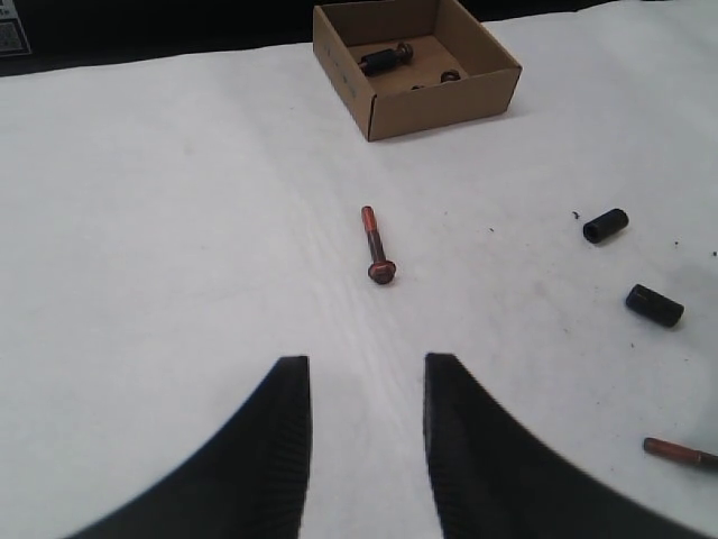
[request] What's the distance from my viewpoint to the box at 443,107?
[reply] It's roughly 496 mm from the lens.
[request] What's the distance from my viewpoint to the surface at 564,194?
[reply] It's roughly 476 mm from the lens.
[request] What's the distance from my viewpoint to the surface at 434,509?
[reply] It's roughly 301 mm from the lens.
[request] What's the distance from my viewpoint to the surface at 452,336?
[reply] It's roughly 373 mm from the lens.
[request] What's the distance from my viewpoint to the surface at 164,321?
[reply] It's roughly 358 mm from the lens.
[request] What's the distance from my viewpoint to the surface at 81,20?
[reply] It's roughly 516 mm from the lens.
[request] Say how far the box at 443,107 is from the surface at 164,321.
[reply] Close to 298 mm.
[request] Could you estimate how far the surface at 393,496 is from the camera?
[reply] Depth: 303 mm.
